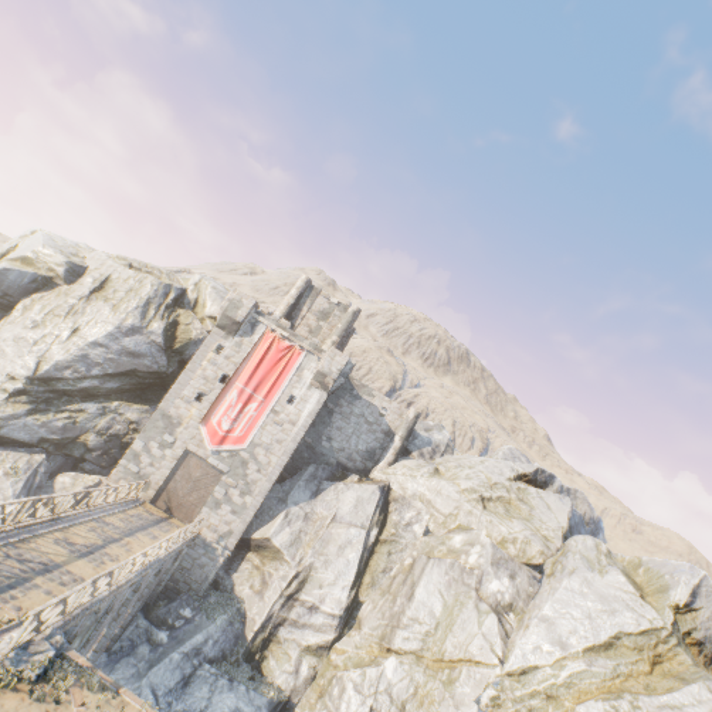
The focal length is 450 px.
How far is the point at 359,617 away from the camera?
2522 centimetres

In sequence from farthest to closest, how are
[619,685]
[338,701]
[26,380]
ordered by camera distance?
[26,380] > [338,701] > [619,685]

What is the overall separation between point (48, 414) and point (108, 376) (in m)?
4.05

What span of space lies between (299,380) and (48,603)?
2064 centimetres

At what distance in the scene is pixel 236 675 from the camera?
23.0 meters

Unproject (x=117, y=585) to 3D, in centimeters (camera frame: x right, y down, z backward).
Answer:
(-882, 856, -1685)

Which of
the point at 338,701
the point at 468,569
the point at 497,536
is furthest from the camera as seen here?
the point at 497,536

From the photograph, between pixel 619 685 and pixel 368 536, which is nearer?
pixel 619 685

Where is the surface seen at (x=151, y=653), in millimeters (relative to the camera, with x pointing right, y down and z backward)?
(-10698, 15675, -23552)

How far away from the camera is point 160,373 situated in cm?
3214

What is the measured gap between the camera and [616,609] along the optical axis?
19639 millimetres

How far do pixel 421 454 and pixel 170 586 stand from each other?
18.8 meters

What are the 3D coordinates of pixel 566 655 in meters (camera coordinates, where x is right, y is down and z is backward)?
(9.06, 12.92, -18.33)

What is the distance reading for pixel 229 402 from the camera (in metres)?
30.4

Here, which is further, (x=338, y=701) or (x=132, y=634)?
(x=132, y=634)

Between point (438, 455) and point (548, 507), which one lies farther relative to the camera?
point (438, 455)

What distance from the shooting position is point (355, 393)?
113 feet

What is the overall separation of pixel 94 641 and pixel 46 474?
13.6 meters

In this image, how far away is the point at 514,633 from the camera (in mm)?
20104

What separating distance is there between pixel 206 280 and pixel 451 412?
4491 centimetres

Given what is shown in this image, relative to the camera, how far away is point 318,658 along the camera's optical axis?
24.1 meters

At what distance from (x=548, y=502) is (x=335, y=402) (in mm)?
16705

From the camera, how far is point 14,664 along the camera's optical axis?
35.7 ft
